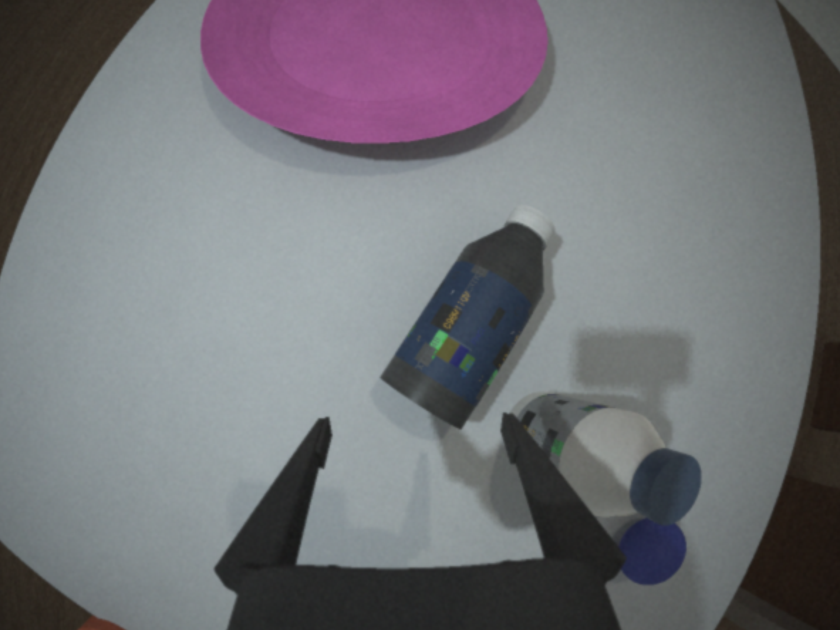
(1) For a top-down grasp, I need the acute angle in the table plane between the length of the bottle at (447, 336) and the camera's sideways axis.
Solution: Approx. 57°.
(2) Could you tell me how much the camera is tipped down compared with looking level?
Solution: Approx. 81°.
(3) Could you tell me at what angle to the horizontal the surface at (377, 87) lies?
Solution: Approx. 0°.
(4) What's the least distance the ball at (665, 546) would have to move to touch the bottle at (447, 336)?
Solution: Approx. 16.9 cm.
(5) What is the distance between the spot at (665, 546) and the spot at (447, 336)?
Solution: Approx. 22.5 cm.
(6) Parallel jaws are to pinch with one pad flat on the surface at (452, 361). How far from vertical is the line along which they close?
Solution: Approx. 6°.
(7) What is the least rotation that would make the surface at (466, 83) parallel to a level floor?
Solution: Approx. 26°.
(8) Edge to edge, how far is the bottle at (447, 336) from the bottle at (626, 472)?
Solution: Approx. 3.2 cm.
